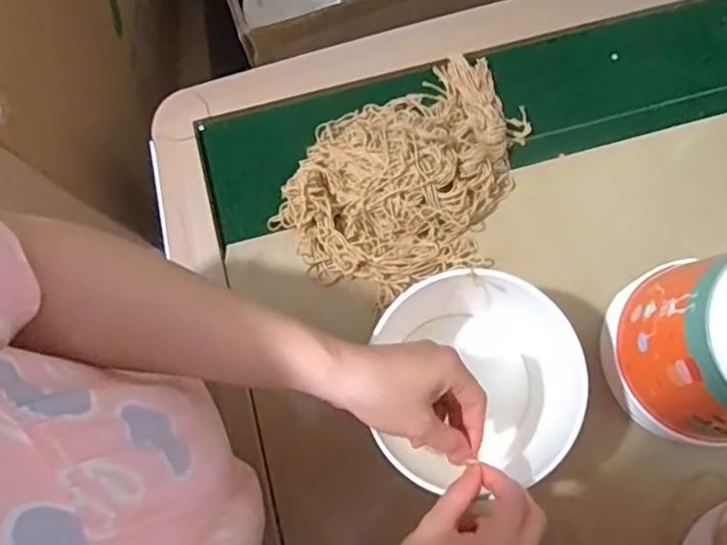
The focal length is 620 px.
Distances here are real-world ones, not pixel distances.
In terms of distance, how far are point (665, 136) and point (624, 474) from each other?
33.8 centimetres

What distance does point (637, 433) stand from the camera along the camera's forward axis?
566 mm

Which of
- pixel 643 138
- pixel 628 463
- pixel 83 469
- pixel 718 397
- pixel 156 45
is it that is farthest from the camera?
pixel 156 45

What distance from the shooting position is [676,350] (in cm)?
45.2

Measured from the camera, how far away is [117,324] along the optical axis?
0.362m

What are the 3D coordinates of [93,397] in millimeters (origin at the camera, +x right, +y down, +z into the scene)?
(-133, 62, 320)

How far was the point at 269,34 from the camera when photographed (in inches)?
30.90

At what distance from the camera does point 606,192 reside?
0.625 meters

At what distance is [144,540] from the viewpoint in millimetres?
302

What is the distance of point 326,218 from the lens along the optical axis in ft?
1.981

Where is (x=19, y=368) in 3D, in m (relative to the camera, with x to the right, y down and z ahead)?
(-0.166, 0.046, 0.315)

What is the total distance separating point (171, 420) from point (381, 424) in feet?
0.411

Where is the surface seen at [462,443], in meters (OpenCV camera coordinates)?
(0.067, 0.113, 0.416)

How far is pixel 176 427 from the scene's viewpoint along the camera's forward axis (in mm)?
370

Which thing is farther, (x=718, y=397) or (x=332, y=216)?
(x=332, y=216)

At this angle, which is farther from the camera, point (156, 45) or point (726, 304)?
point (156, 45)

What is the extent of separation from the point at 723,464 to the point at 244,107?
0.580m

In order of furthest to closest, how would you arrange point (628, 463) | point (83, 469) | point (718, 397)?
1. point (628, 463)
2. point (718, 397)
3. point (83, 469)

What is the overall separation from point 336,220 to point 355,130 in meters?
0.090

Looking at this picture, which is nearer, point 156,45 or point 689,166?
point 689,166

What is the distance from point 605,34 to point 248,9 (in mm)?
609

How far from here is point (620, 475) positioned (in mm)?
564

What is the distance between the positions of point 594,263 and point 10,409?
0.519 meters
